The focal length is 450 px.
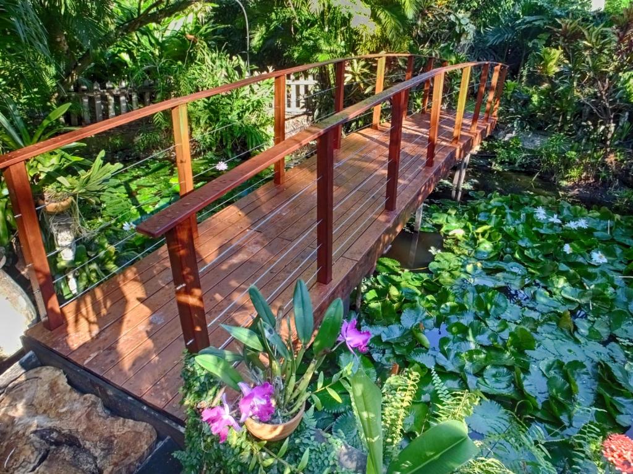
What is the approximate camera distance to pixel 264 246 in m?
2.91

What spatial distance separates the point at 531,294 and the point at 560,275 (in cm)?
33

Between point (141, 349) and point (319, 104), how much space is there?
6323mm

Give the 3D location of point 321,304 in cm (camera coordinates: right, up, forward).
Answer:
(2, -35, 235)

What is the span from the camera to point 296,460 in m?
1.51

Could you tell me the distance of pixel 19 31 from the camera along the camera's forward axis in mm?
2219

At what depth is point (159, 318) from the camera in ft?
7.49

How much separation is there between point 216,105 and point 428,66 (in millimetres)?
2869

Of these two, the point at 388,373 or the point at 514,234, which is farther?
the point at 514,234

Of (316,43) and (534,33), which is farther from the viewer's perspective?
(534,33)

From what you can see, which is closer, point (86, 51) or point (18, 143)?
point (18, 143)

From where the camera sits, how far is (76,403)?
6.54ft

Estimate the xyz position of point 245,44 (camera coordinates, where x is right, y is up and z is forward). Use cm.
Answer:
(-150, 407, 965)

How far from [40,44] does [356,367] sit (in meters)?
2.31

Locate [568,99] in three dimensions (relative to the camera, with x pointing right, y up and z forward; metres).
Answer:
(3.70, 2.01, 6.68)

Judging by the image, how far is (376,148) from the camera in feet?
15.9

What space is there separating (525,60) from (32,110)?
29.4ft

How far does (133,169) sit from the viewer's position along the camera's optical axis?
530 cm

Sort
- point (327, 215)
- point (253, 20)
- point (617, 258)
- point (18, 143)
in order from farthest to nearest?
point (253, 20), point (617, 258), point (18, 143), point (327, 215)

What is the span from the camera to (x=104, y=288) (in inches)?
98.8

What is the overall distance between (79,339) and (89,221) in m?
1.79

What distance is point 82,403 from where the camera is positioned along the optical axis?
1991 millimetres

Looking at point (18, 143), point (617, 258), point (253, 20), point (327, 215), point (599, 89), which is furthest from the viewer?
point (253, 20)
